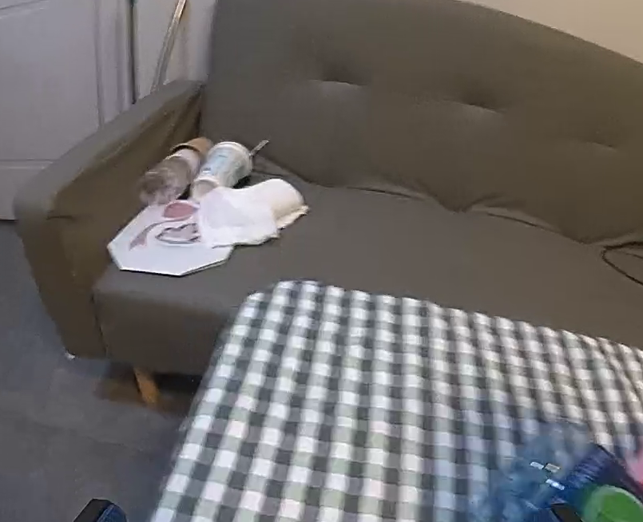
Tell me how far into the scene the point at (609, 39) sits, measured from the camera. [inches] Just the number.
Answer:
37
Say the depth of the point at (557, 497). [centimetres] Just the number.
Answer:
16
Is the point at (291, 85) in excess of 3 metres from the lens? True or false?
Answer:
false
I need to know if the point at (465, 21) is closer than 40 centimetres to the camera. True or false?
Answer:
false
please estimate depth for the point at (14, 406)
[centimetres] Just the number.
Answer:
84
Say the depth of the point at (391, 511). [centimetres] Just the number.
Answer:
21
